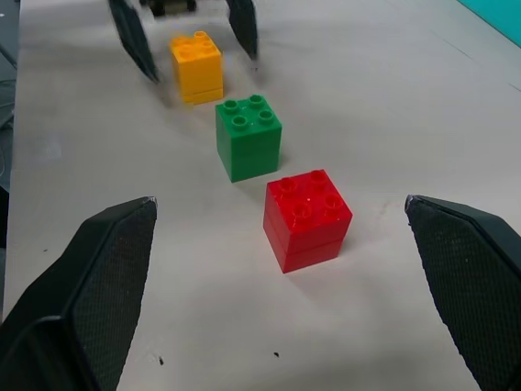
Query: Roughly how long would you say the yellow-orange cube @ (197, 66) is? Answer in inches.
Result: 1.9 inches.
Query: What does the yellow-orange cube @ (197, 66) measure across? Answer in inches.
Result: 1.3 inches.
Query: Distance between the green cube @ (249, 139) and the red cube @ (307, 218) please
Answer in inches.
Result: 2.4 inches.
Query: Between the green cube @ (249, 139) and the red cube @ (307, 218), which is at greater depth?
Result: The green cube.
